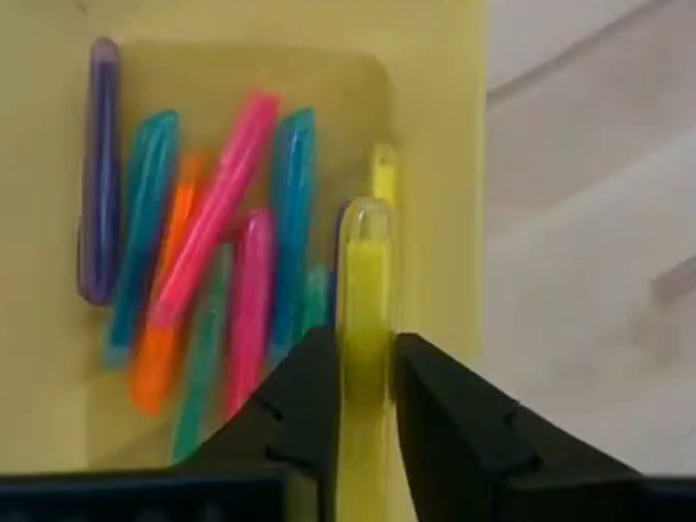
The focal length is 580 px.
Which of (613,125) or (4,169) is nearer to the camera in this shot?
(4,169)

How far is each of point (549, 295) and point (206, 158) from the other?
0.137m

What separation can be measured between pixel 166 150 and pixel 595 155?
0.159 metres

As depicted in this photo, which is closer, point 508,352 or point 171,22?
point 171,22

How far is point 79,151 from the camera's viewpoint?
0.194 m

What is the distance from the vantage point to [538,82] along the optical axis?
218mm

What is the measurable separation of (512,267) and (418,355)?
0.445ft

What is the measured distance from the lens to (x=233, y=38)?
20.0 cm

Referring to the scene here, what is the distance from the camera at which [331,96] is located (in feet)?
0.677

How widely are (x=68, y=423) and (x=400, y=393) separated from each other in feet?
0.494

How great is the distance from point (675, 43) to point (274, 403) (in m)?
0.227

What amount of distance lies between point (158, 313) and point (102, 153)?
0.058 meters

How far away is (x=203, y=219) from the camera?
19.2cm

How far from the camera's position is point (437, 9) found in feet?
0.693

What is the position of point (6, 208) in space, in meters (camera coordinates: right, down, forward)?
(-0.118, -0.018, 0.191)

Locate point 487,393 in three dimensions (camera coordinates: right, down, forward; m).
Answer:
(0.019, 0.018, 0.080)

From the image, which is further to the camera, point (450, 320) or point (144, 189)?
point (450, 320)

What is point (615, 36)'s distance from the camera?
22.2 centimetres

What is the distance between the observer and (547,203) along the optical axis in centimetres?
22.0

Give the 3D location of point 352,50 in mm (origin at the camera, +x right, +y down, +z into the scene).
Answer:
(1, -76, 207)

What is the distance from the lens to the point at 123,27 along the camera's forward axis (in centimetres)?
19.4
